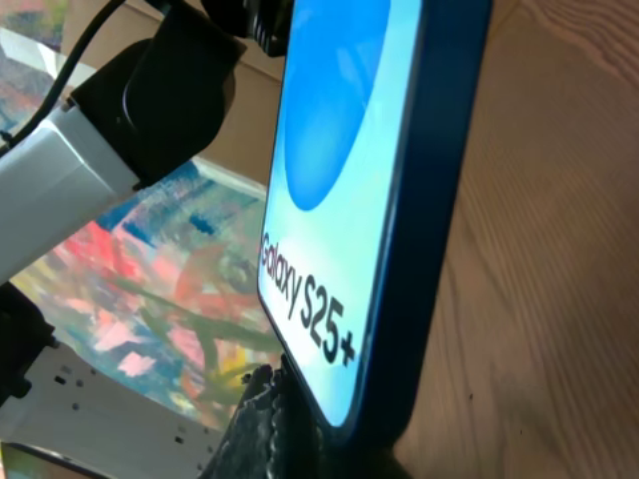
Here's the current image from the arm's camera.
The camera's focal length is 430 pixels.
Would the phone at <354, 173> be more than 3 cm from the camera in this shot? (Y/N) Y.
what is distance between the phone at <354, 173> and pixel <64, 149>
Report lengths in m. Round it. 0.19 m.
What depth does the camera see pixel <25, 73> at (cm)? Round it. 74 cm.
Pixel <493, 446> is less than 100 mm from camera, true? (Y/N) N.
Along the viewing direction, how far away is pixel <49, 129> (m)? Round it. 0.20 m.
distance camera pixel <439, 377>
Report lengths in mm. 448 mm.
